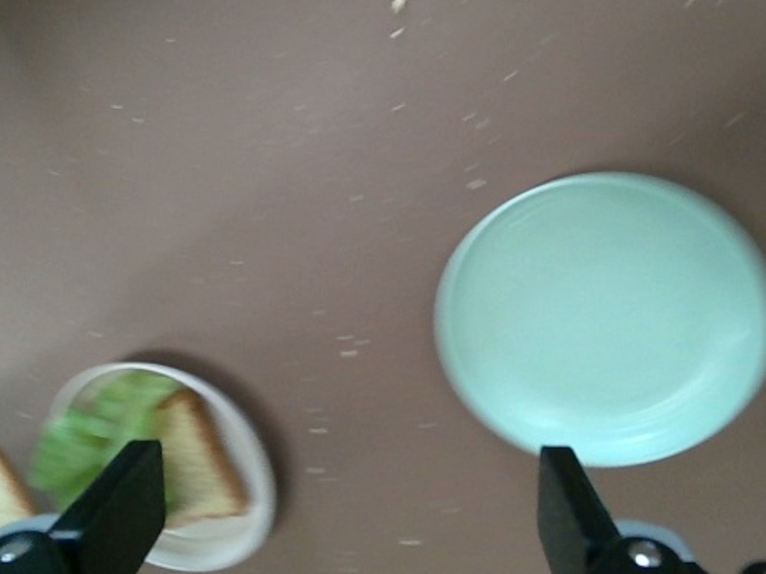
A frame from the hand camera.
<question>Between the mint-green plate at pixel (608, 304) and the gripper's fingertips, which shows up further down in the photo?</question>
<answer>The gripper's fingertips</answer>
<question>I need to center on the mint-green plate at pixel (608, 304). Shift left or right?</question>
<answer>Right</answer>
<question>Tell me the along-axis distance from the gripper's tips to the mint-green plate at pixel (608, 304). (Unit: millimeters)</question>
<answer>249 mm</answer>
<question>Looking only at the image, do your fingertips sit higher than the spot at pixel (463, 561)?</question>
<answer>Yes</answer>
